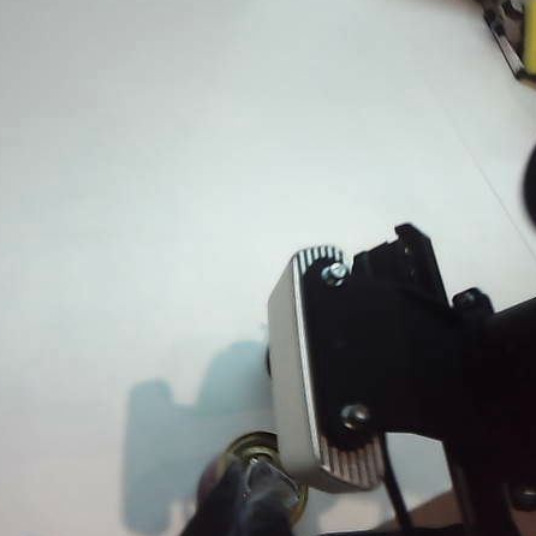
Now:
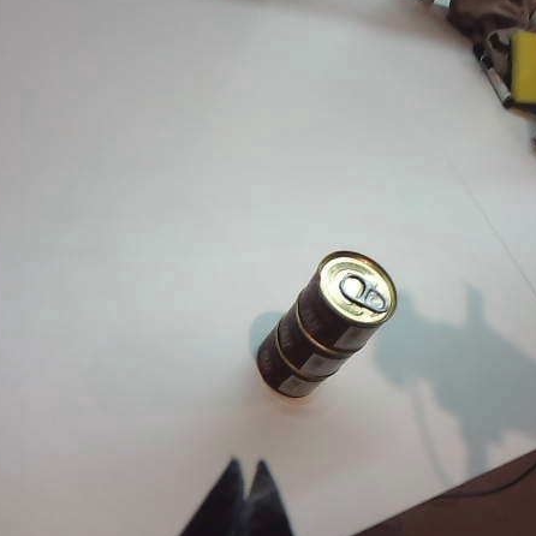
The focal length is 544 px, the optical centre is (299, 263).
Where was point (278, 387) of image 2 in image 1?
hidden
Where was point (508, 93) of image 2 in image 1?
[520, 63]
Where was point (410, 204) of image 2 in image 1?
[418, 183]
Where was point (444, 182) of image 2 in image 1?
[453, 158]
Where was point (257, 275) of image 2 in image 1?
[261, 260]
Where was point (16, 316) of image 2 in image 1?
[7, 307]
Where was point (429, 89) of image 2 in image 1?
[438, 59]
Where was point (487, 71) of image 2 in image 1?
[498, 39]
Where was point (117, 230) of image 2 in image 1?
[113, 212]
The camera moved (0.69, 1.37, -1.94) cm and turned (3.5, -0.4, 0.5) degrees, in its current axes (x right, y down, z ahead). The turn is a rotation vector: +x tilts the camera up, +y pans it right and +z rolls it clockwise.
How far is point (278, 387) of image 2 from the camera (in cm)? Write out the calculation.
Same point in image 1: hidden, so can't triangulate
Depth: about 38.3 cm
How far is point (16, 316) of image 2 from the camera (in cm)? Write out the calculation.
Same point in image 1: (7, 307)
Lens distortion: small
Corrected for the turn = (7, 307) rotated by (-3.5, 0.4, -0.5) degrees = (10, 343)
Parallax in y = 343 - 316 = 27 px
Pixels from centre = 343 - 263 = 80 px
Depth = (focal length * move down - pixels from centre * move ahead) / parallax = (544 * 1.37 - 80 * (-1.94)) / 27 = (745.28 - (-155.2)) / 27 = 900.48 / 27 = 33.4 cm
